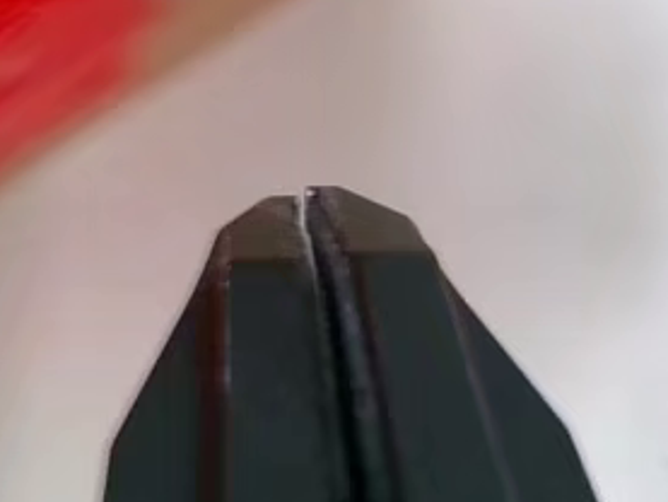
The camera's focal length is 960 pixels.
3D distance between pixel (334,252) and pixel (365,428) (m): 0.017
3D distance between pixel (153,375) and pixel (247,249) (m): 0.015
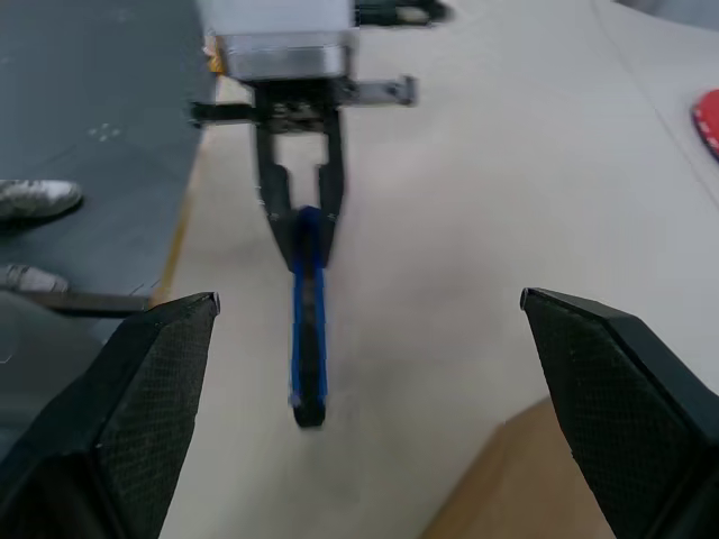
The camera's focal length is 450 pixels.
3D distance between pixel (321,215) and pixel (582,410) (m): 0.144
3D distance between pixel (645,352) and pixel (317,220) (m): 0.156
